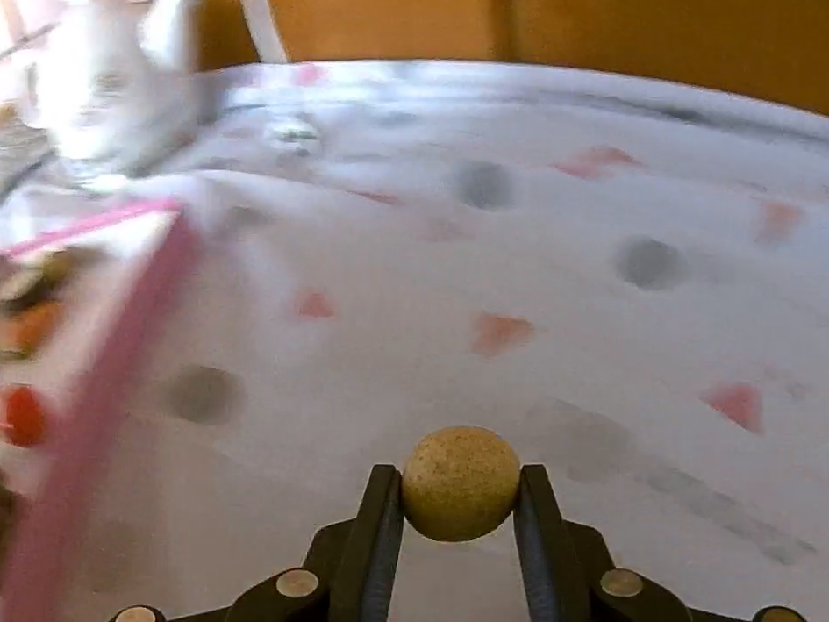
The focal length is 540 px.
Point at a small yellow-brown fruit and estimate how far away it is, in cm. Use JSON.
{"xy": [460, 474], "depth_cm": 10.9}
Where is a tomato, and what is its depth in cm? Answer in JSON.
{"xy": [22, 418], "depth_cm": 18.4}
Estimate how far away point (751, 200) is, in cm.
24.0
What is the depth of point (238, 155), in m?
0.380
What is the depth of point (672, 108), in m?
0.349
